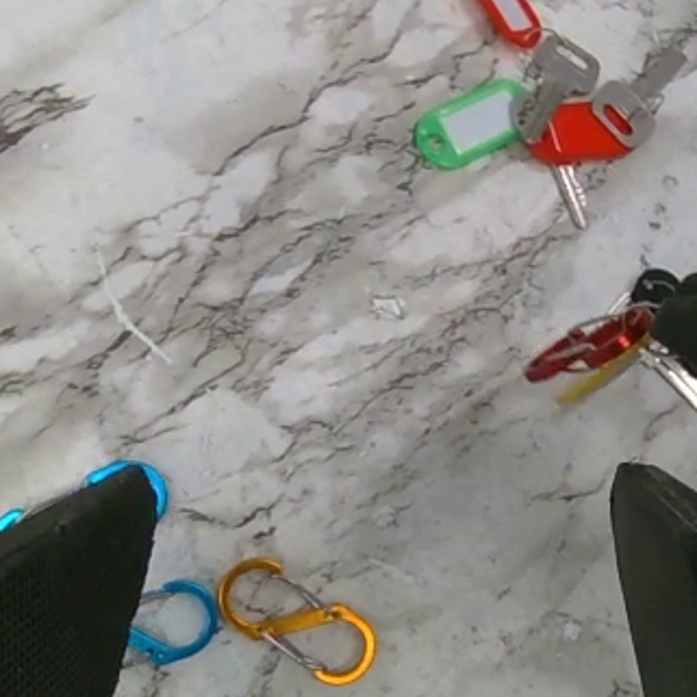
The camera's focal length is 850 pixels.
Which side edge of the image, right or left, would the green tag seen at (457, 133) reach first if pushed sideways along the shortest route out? right
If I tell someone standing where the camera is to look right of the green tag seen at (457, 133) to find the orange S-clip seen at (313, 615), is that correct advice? no
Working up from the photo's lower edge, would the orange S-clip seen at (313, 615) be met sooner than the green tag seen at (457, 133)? yes
